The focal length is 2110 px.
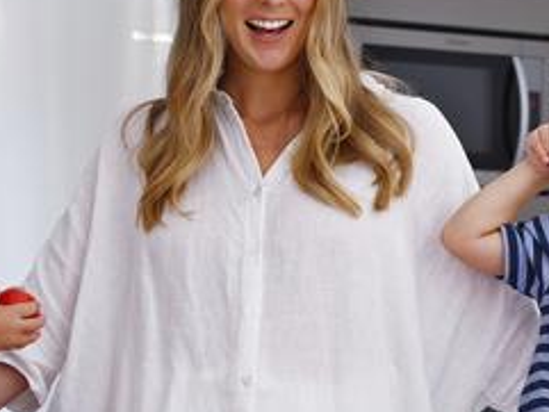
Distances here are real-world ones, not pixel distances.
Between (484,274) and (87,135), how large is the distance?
1.35m

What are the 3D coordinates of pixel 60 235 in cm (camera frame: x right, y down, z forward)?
(-25, 3, 244)

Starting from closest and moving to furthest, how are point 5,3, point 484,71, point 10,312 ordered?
point 10,312, point 5,3, point 484,71

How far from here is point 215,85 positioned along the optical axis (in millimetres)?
2371

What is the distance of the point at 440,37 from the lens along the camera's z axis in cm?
412

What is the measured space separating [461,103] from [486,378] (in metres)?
1.81

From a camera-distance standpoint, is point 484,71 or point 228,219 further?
point 484,71

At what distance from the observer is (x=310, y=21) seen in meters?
2.27

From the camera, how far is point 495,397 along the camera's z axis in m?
2.39

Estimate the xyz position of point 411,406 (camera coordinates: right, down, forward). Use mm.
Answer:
(152, 223, 2349)

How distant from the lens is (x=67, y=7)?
3535 mm

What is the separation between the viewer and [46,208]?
138 inches

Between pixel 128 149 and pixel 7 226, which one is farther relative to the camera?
pixel 7 226

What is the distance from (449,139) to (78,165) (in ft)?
4.13

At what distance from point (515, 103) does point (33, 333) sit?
87.1 inches

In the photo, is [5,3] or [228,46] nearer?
[228,46]

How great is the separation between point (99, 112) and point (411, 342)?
4.43ft

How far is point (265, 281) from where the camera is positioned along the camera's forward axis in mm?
2332

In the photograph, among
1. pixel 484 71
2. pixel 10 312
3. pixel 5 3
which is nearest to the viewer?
pixel 10 312

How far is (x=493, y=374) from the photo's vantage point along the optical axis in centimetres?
238

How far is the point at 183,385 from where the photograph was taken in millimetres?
2329

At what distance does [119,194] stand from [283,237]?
0.21 m

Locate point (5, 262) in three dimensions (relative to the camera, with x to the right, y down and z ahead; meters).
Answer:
(-0.44, 0.09, 3.48)
